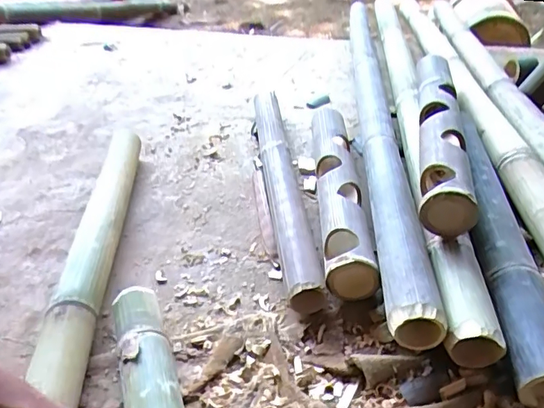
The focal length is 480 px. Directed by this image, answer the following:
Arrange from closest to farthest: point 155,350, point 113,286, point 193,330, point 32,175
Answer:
point 155,350 < point 193,330 < point 113,286 < point 32,175

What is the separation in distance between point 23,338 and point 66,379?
0.14m

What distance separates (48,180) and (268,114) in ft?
1.55

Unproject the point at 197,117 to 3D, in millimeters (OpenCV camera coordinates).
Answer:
(-174, -202, 1124)

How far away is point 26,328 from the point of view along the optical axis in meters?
0.68

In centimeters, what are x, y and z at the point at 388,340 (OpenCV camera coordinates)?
(15.4, 18.0, 63.5)

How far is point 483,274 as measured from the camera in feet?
2.05

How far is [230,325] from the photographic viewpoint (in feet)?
2.18

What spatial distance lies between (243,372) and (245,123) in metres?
0.68

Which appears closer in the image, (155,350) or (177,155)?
(155,350)

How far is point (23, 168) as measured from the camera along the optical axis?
101.5 centimetres

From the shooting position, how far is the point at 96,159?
3.295 feet

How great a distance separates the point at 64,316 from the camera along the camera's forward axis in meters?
0.60

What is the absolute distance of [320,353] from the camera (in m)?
0.62

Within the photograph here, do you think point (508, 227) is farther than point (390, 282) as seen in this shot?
Yes

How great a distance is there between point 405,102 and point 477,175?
1.087 feet

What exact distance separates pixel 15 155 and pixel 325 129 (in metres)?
0.68

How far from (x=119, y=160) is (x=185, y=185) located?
0.446 feet

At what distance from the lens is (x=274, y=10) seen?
2.18m

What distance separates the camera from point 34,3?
4.379ft

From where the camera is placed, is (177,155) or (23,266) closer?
(23,266)

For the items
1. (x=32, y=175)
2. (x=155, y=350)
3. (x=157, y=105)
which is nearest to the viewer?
(x=155, y=350)

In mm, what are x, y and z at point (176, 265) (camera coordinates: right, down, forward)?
(-152, 98, 766)
